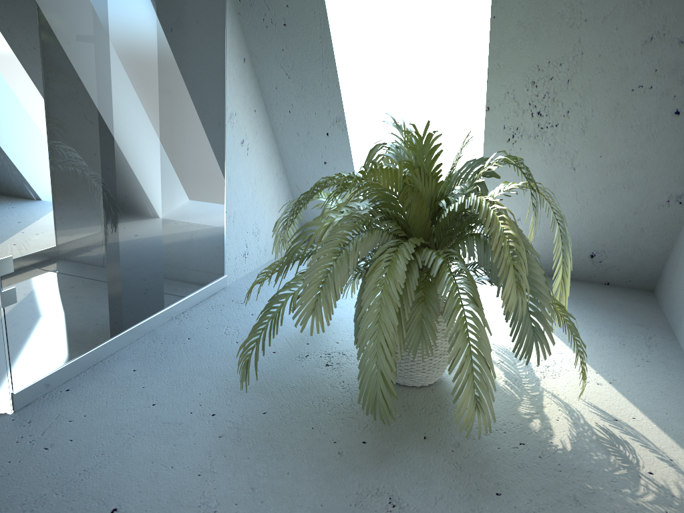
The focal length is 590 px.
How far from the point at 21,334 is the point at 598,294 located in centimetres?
264

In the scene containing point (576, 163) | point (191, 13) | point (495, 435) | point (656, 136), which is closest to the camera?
point (495, 435)

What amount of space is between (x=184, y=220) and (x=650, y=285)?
2.42m

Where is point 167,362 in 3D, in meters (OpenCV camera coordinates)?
(-0.61, 0.37, 2.08)

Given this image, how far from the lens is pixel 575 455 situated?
1.69 m

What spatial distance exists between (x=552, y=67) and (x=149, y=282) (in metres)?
1.78

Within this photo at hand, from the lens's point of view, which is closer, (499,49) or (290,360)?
(290,360)

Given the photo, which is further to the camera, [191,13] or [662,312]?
[662,312]

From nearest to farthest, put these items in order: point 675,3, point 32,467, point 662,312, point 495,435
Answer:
1. point 32,467
2. point 495,435
3. point 675,3
4. point 662,312

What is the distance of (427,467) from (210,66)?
5.83ft

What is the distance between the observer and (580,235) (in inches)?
119

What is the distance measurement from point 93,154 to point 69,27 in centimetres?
38

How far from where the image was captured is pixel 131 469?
1517 mm

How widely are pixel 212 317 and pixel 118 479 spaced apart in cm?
105

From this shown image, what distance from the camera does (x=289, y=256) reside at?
71.4 inches

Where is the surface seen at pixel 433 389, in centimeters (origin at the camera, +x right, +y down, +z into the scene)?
(31, 45, 201)

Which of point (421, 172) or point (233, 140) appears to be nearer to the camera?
point (421, 172)

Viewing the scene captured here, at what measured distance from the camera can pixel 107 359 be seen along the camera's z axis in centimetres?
207

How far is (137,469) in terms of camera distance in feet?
4.98

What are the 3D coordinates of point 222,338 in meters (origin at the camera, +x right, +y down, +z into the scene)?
(-0.46, 0.32, 2.29)

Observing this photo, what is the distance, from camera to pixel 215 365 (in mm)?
2085

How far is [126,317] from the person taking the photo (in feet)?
7.10

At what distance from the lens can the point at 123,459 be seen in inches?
61.2
